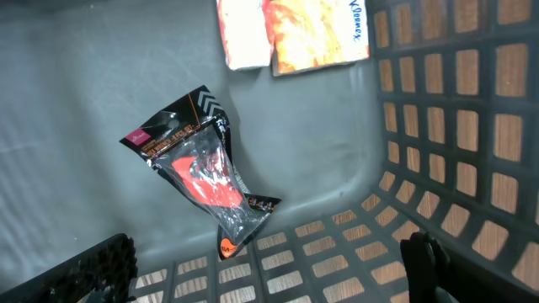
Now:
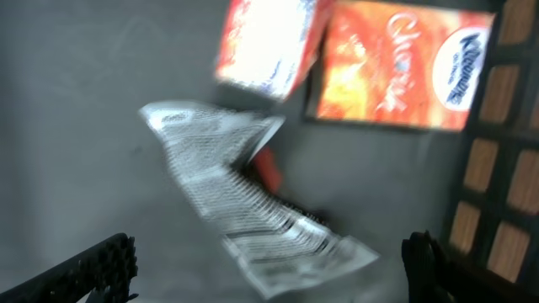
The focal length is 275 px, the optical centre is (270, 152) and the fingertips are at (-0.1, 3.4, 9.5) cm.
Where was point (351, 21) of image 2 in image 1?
[282, 11]
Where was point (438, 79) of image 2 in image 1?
[342, 31]
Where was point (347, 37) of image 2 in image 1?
[283, 21]
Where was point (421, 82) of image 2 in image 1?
[333, 35]
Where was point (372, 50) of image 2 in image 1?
[299, 24]
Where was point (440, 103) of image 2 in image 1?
[349, 44]
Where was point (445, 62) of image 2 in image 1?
[342, 20]
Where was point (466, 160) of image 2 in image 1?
[379, 75]
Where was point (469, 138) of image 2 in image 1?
[376, 61]
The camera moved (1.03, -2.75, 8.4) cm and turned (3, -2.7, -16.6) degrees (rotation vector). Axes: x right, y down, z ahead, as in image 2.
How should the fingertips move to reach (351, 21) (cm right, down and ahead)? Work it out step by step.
Match in image 1: (282, 11)
Lens distortion: small
With the camera's turn undone = (282, 11) rotated by (-3, 2.7, 16.6) degrees = (331, 39)
Parallax in x = 331 − 351 = -20 px
Pixels from centre = 331 − 270 = 61 px
Depth = (focal length × move right − pixels from centre × move ahead) / parallax = (275 × 1.03 − 61 × 8.4) / (-20) = (283.25 − 512.4) / (-20) = -229.15 / (-20) = 11.5 cm
Right of the camera = (x − centre x) × depth / focal length = (351 − 270) × 11.5 / 275 = 3.4 cm
Down from the camera = (y − centre y) × depth / focal length = (21 − 152) × 11.5 / 275 = -5.5 cm
Offset = (right, down, depth) − fingertips = (3.4, -5.5, 11.5) − (-0.1, 3.4, 9.5) = (3.5, -8.9, 2.0) cm
Would closing now pinch that exact spot? no
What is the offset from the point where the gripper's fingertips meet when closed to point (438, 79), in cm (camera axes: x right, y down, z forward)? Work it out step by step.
Match in image 1: (342, 31)
Lens distortion: small
With the camera's turn undone = (342, 31) rotated by (-3, 2.7, 16.6) degrees = (384, 73)
Parallax in x = 384 − 438 = -54 px
Pixels from centre = 384 − 270 = 114 px
Depth = (focal length × move right − pixels from centre × move ahead) / parallax = (275 × 1.03 − 114 × 8.4) / (-54) = (283.25 − 957.6) / (-54) = -674.35 / (-54) = 12.5 cm
Right of the camera = (x − centre x) × depth / focal length = (438 − 270) × 12.5 / 275 = 7.6 cm
Down from the camera = (y − centre y) × depth / focal length = (79 − 152) × 12.5 / 275 = -3.3 cm
Offset = (right, down, depth) − fingertips = (7.6, -3.3, 12.5) − (-0.1, 3.4, 9.5) = (7.7, -6.7, 3.0) cm
Would closing now pinch that exact spot? no
